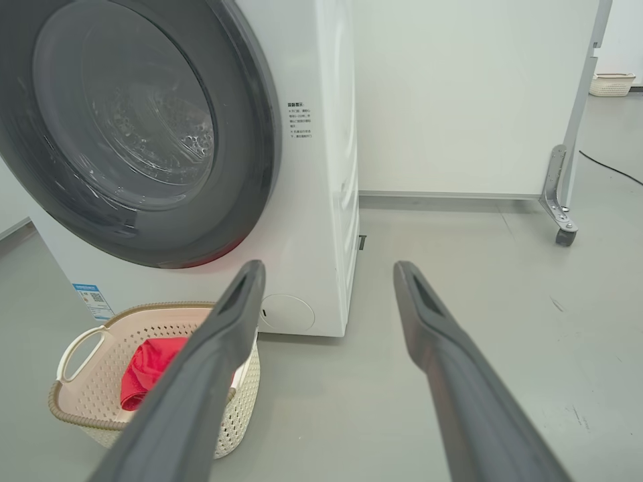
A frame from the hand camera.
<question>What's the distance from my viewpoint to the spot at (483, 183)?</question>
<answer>Approx. 1.016 m</answer>
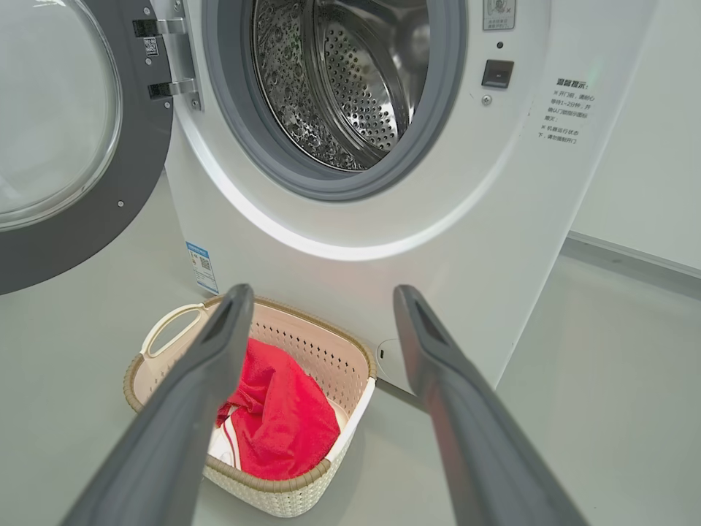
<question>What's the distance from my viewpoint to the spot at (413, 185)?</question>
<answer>Approx. 0.408 m</answer>
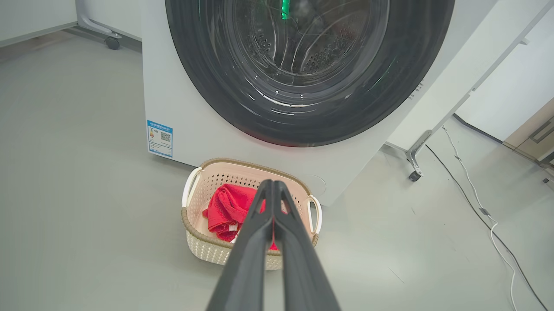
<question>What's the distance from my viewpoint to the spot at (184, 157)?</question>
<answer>Approx. 0.591 m</answer>
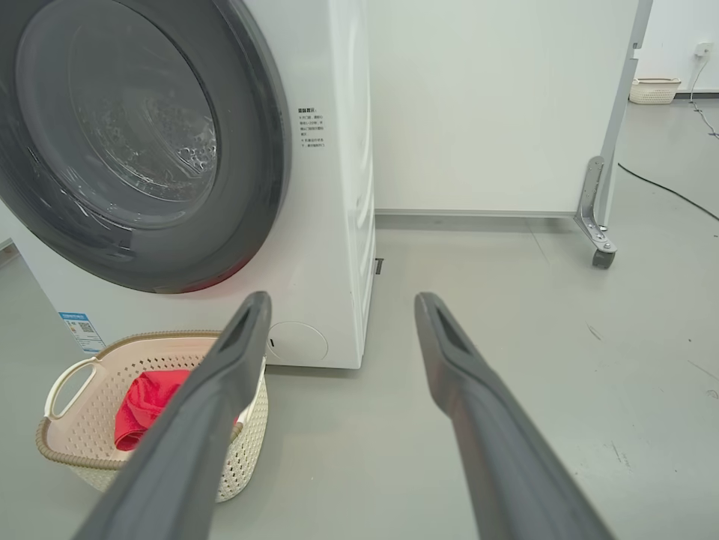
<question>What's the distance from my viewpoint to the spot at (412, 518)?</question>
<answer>Approx. 0.464 m</answer>
